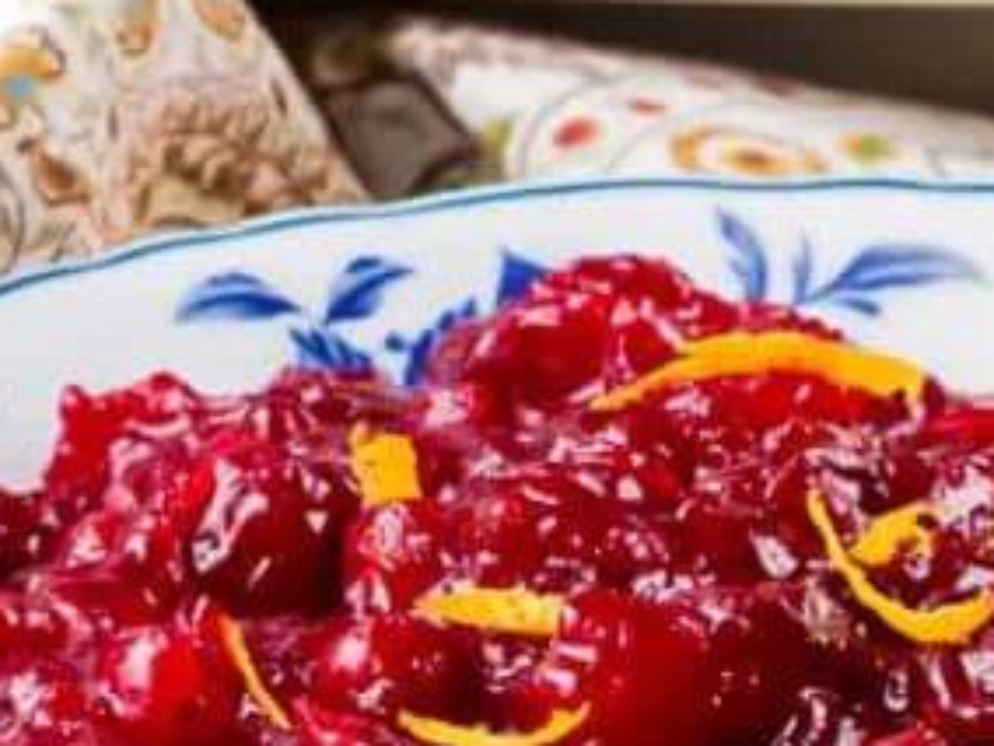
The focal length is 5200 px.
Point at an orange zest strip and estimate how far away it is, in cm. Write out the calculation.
Location: (775, 362)
Endpoints: (593, 401), (922, 369)
Span in pixels = √((922 − 593)² + (401 − 369)²) = 331 px
True span ≈ 3.1 cm
Depth = focal length × true span / span in pixels = 5200 × 3.1 / 331 = 48.7 cm
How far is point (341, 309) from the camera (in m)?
0.550
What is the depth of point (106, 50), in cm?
60.7
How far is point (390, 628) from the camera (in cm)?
45.0
